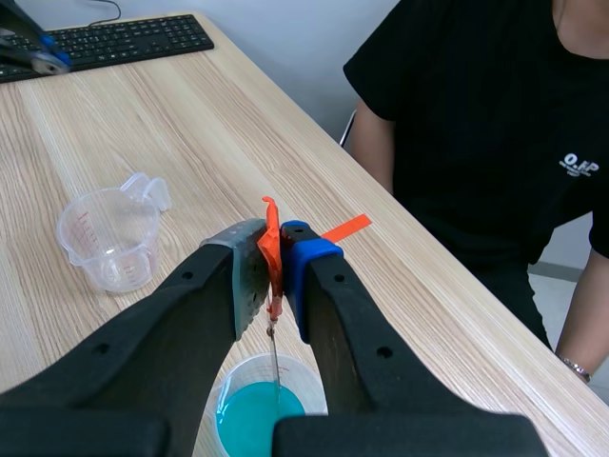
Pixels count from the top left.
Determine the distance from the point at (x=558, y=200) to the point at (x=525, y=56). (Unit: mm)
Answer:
226 mm
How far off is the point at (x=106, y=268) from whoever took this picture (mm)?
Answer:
365 mm
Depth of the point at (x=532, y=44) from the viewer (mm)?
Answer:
455 mm
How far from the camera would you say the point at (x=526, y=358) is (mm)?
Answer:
445 mm
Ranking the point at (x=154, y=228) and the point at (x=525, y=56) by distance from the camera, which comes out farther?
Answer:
the point at (x=525, y=56)
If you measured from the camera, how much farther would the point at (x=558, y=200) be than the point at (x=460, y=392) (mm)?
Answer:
155 mm
